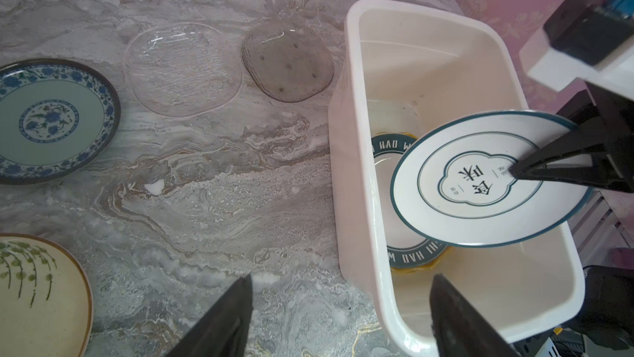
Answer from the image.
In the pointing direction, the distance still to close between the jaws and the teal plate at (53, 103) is 240 millimeters.
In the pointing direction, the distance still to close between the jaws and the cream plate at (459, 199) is 150 millimeters.
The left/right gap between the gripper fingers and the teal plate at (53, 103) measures 362 millimeters to the left.
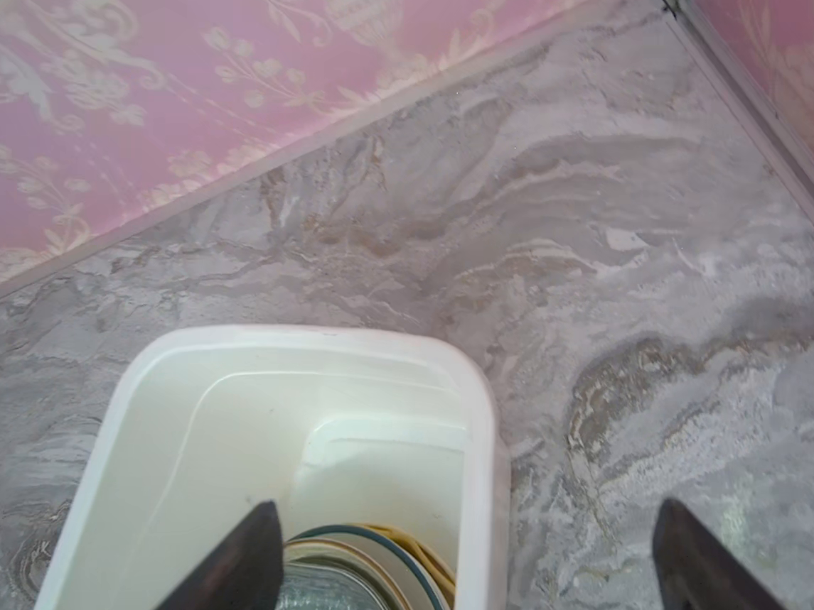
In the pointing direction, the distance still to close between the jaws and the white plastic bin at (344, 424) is 257 millimeters.
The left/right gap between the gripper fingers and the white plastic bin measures 107 millimeters to the left.
